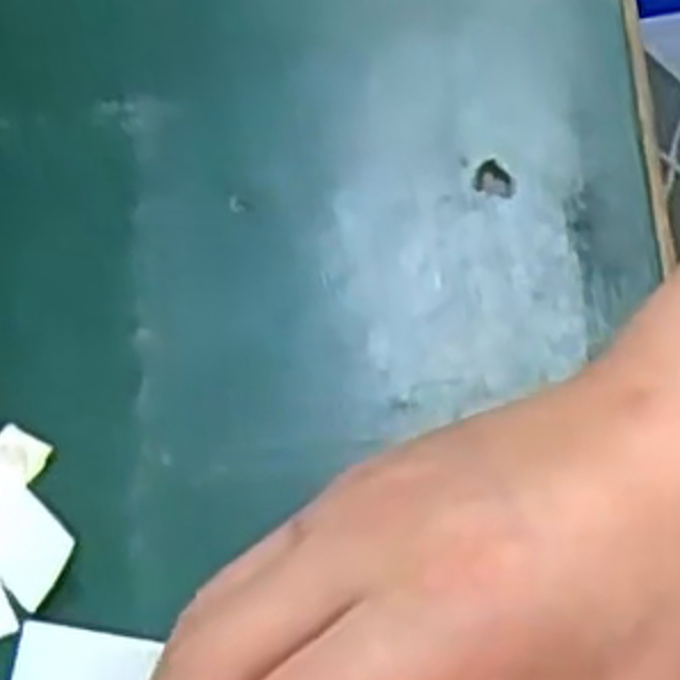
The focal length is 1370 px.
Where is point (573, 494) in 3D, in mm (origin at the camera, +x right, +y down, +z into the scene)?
(45, 30, 260)

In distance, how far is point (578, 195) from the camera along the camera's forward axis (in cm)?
36.6

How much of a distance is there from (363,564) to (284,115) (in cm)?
17.2

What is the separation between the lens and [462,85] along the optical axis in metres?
0.384

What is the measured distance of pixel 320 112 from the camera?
39.1 centimetres

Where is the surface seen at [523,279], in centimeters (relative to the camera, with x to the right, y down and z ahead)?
(4.8, -1.6, 35.9)

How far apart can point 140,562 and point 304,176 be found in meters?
0.117

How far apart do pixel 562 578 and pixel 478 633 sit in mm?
19

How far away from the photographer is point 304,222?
375 mm

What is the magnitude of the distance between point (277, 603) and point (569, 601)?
2.19 inches

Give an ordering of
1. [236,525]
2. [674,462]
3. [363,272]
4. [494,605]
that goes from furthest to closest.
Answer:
[363,272] → [236,525] → [674,462] → [494,605]

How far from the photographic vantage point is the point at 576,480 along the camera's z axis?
26.2cm

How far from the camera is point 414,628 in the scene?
23.9cm

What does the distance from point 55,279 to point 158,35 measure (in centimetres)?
8.2

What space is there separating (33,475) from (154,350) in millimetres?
44

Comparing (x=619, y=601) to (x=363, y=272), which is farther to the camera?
(x=363, y=272)

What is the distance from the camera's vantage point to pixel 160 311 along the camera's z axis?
0.364 m

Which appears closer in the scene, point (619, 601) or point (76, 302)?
point (619, 601)

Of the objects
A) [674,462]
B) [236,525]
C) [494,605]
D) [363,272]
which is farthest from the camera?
[363,272]

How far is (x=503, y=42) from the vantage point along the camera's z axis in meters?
0.388

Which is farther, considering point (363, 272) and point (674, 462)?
point (363, 272)

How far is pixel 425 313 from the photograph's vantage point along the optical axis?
0.361 meters

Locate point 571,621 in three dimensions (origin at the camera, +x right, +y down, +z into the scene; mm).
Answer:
(43, 52, 246)
